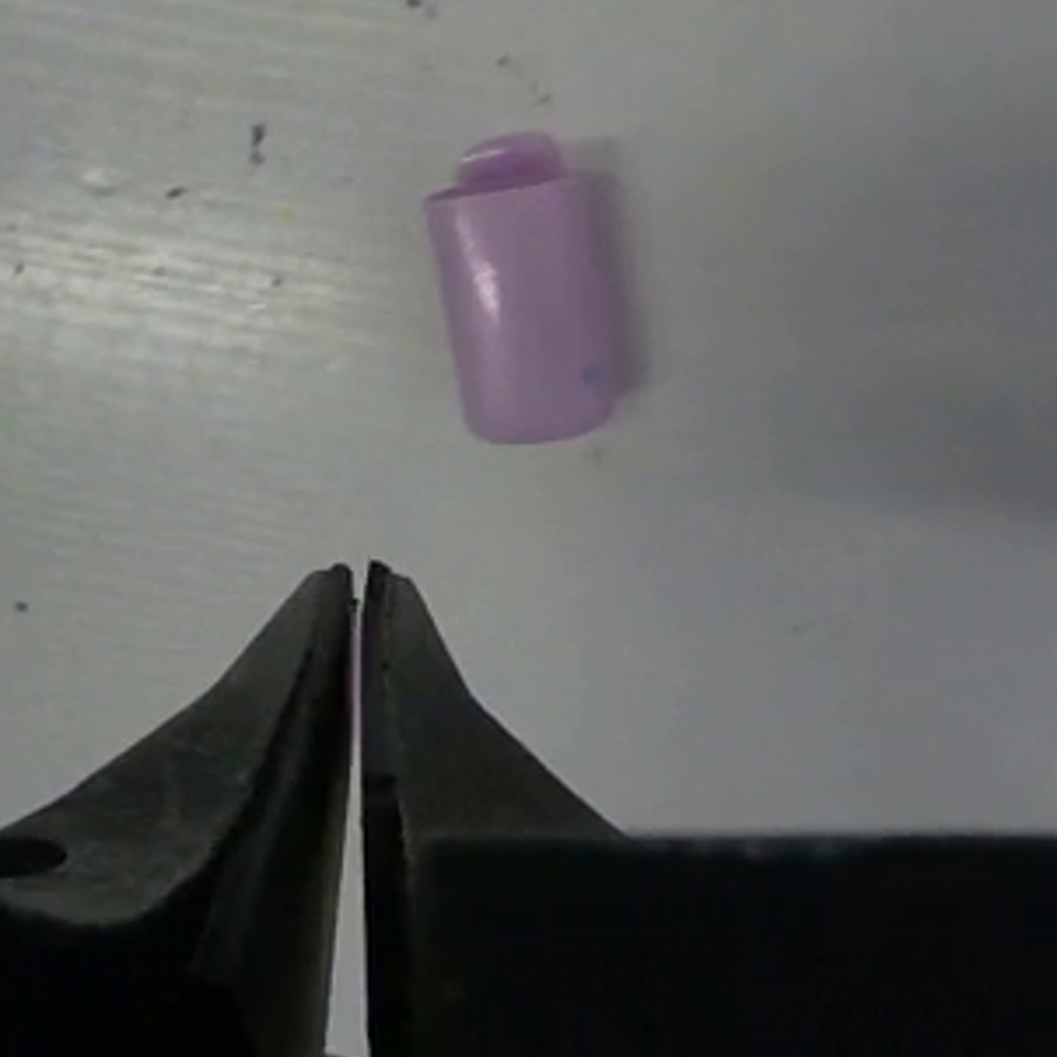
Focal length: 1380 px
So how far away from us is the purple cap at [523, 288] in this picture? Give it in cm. about 20.4 cm
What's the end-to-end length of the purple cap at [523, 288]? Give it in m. about 0.047 m
